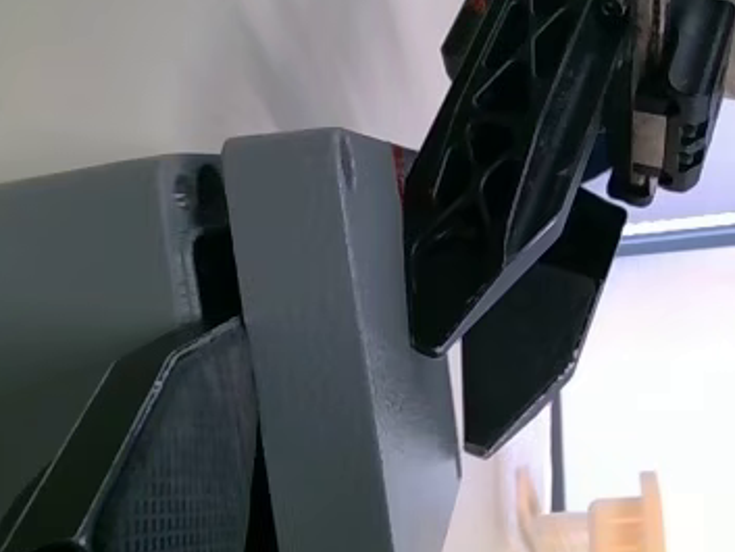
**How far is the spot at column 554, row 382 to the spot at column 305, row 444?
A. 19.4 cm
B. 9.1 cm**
B.

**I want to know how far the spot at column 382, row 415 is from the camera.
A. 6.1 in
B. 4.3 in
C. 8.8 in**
B.

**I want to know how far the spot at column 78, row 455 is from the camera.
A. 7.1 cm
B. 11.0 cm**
A.

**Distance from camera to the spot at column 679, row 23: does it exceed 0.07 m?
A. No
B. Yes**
B.

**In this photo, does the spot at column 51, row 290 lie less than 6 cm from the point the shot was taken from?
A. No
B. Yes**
A.

